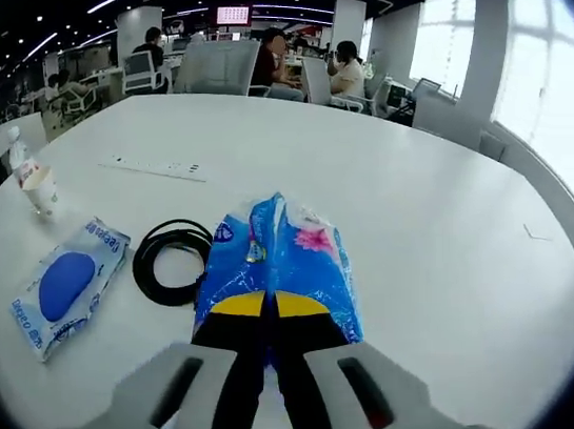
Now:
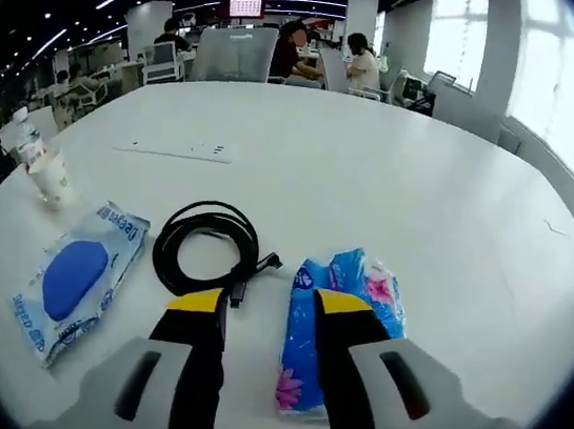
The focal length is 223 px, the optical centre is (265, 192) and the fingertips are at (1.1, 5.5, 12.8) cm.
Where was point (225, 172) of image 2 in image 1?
[200, 191]
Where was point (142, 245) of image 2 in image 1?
[124, 257]
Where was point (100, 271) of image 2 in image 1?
[89, 279]
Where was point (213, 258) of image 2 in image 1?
[182, 268]
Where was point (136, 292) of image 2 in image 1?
[119, 297]
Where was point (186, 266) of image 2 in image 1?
[160, 276]
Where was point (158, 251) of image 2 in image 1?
[137, 263]
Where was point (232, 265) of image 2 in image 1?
[197, 275]
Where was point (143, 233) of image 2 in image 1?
[124, 247]
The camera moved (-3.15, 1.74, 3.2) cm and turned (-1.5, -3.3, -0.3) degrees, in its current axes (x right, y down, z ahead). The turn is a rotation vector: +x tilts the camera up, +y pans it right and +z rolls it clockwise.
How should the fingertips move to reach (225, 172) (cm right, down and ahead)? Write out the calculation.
In image 1: (200, 191)
Lens distortion: too large to triangulate
Depth by eye: about 33.7 cm
Right of the camera = (x - centre x) * depth / focal length = (225 - 265) * 33.7 / 223 = -6.0 cm
Down from the camera = (y - centre y) * depth / focal length = (172 - 192) * 33.7 / 223 = -3.0 cm
Offset = (right, down, depth) - fingertips = (-6.0, -3.0, 33.7) - (1.1, 5.5, 12.8) = (-7.1, -8.5, 20.9) cm
Between the fingers? no
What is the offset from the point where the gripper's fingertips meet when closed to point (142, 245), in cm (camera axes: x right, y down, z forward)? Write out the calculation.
In image 1: (124, 257)
Lens distortion: too large to triangulate
Depth by eye: about 21.5 cm
Right of the camera: about -13.6 cm
Down from the camera: about 5.9 cm
Offset = (right, down, depth) - fingertips = (-13.6, 5.9, 21.5) - (1.1, 5.5, 12.8) = (-14.7, 0.4, 8.7) cm
Between the fingers? no
